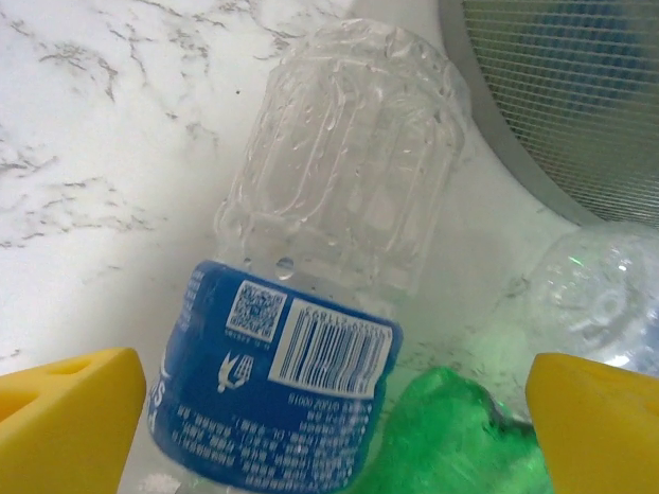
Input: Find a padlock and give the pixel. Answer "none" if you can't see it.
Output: none
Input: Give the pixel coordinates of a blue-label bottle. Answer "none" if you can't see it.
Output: (313, 310)
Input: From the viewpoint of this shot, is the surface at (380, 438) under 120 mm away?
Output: No.
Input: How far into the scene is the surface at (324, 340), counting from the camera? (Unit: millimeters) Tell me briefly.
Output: I'd say 94 mm.
